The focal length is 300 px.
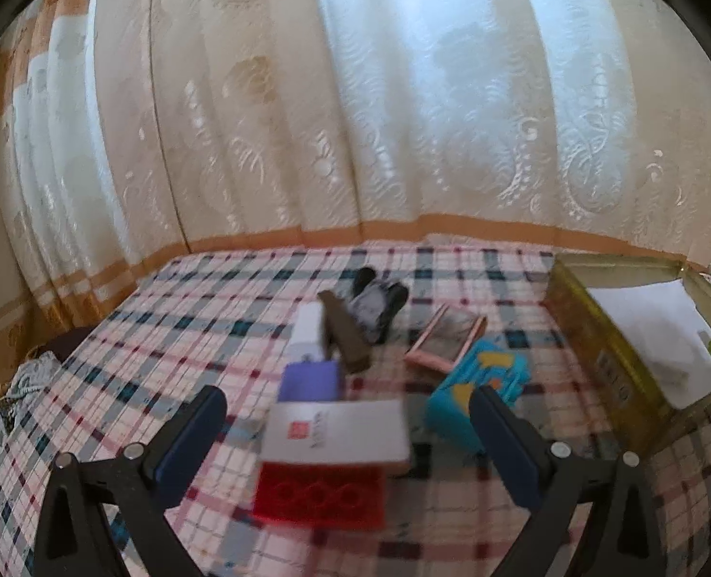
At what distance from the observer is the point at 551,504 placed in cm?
4.1

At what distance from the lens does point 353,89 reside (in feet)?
0.91

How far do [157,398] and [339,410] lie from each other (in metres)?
0.17

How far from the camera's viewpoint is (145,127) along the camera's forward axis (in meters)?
0.33

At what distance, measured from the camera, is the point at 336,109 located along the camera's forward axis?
30.3 cm

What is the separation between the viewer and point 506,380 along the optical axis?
0.15 meters

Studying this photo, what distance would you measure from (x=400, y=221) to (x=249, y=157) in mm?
227

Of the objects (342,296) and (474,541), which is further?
(342,296)

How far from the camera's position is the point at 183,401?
191 millimetres

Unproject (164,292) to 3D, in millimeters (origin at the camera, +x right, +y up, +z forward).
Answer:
(-275, -3, 357)

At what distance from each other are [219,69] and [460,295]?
1.385 ft

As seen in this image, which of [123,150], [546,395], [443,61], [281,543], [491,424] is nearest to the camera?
[491,424]

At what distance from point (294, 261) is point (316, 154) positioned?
0.475 feet

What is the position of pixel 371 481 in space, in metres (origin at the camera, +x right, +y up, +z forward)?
(0.008, -0.091, 0.117)

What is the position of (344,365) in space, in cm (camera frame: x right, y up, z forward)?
(-0.8, -5.4, 19.9)

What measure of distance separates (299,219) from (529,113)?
1.122 feet

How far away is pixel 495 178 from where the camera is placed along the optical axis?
0.33 meters

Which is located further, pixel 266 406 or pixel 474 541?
pixel 266 406

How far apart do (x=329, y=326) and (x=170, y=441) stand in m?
0.16

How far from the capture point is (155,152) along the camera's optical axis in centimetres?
36.0

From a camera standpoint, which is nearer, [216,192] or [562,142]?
[562,142]

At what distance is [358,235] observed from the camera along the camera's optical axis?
39.8cm

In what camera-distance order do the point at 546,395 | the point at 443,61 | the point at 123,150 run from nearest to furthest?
1. the point at 546,395
2. the point at 443,61
3. the point at 123,150
